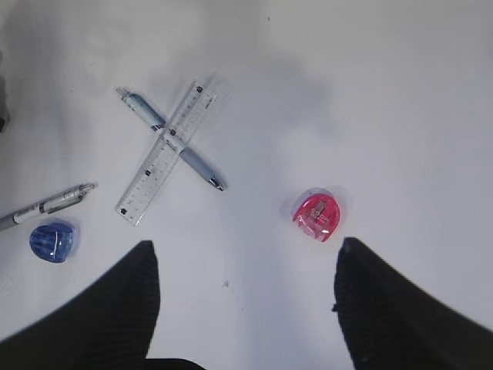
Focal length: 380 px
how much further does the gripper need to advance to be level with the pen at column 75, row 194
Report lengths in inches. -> Around 10.0 inches forward.
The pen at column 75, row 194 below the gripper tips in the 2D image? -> No.
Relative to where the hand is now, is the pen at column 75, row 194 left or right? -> Left, that's it.
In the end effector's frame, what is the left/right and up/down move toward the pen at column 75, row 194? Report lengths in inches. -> Shift 6.7 inches left and 4.4 inches down.
